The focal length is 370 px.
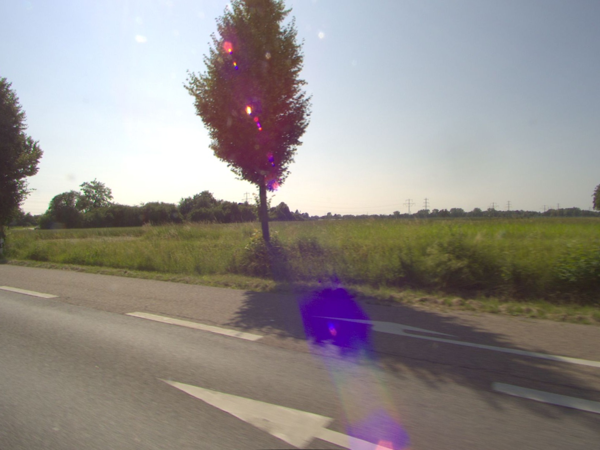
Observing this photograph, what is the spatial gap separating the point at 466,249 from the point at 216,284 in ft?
23.2

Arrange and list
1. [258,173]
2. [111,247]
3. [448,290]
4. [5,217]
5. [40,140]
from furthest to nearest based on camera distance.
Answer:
1. [40,140]
2. [5,217]
3. [111,247]
4. [258,173]
5. [448,290]

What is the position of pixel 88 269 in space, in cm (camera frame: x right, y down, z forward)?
(-796, 162, 1379)

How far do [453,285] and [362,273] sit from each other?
2457 millimetres

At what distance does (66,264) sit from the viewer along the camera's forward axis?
1531cm

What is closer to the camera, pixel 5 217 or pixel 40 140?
pixel 5 217

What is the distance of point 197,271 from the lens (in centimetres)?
1329

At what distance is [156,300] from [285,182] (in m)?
6.29

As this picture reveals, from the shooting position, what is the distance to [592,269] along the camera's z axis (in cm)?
800

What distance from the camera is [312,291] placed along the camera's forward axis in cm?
944

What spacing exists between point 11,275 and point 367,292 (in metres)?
12.0

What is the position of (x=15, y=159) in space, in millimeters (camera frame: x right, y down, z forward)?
(-17964, -3958, 23234)

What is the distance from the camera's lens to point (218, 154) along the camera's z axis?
42.8 feet

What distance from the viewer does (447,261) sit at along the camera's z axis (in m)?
9.66

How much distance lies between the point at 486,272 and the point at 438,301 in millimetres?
2272

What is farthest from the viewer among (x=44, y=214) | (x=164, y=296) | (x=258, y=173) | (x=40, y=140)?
(x=44, y=214)

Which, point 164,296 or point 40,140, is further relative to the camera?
point 40,140

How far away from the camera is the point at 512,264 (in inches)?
345

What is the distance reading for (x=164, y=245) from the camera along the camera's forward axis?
617 inches

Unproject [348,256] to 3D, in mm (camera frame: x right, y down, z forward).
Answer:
(1470, 931, 11288)

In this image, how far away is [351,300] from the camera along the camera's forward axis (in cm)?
842

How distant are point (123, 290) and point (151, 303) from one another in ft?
7.36

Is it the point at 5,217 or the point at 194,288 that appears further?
the point at 5,217
